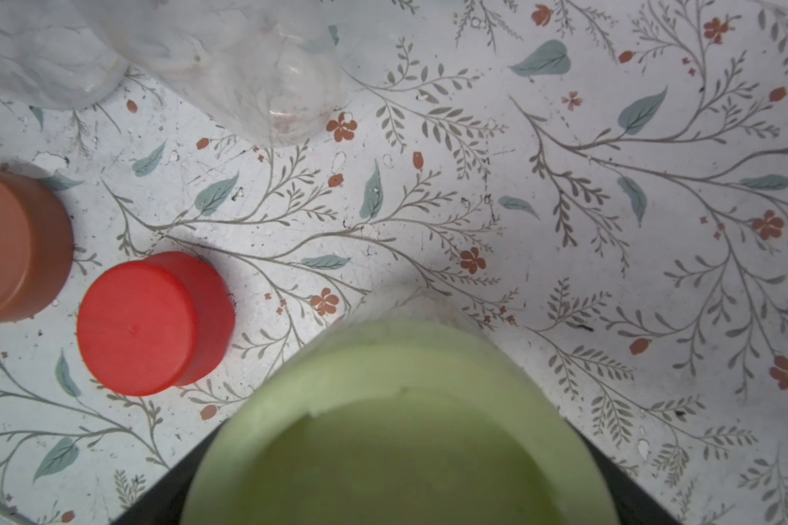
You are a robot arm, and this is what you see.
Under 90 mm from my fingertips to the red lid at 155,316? No.
